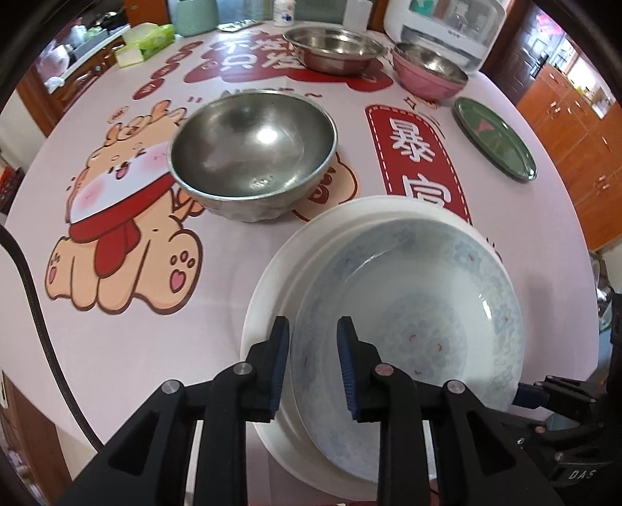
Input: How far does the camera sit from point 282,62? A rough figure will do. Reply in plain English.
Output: In camera coordinates, point 282,62 has a depth of 27 centimeters.
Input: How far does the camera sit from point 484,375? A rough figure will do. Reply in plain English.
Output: In camera coordinates, point 484,375 has a depth of 14 centimeters.
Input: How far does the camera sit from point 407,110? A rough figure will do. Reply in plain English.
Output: In camera coordinates, point 407,110 has a depth of 25 centimeters.
